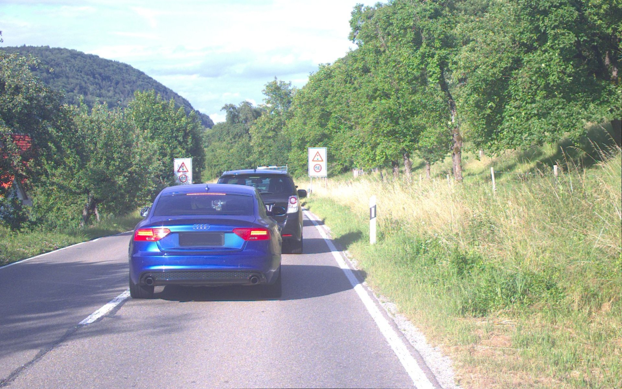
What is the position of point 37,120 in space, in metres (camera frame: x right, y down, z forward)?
(-8.42, -2.15, 34.38)

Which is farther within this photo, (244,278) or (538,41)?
(538,41)

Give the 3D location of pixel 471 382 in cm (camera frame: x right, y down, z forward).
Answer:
(117, 138, 802)

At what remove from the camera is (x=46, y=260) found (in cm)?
2049

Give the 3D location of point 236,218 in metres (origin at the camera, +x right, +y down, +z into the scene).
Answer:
(-0.84, 0.32, 12.74)

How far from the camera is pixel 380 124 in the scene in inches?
1910

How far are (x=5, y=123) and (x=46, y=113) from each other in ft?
12.1

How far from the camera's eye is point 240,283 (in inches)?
488

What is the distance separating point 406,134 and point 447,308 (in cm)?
3785

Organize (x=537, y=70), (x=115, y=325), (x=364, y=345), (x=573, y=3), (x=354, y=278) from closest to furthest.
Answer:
1. (x=364, y=345)
2. (x=115, y=325)
3. (x=354, y=278)
4. (x=573, y=3)
5. (x=537, y=70)

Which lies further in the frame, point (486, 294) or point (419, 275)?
point (419, 275)

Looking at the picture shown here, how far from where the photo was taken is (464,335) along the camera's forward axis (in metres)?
9.77

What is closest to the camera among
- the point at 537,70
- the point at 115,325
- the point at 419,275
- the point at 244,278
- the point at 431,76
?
the point at 115,325

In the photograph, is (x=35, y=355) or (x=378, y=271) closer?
(x=35, y=355)

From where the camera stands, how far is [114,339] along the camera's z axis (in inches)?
407

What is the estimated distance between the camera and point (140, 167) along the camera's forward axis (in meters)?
54.9

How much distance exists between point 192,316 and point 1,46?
22582 millimetres

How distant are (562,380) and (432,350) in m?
1.86

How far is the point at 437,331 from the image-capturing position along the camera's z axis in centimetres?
1065

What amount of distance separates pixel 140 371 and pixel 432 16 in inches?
1114

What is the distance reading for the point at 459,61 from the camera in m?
35.0

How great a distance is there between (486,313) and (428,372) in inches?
119

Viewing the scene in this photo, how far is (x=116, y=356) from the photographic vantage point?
9298mm
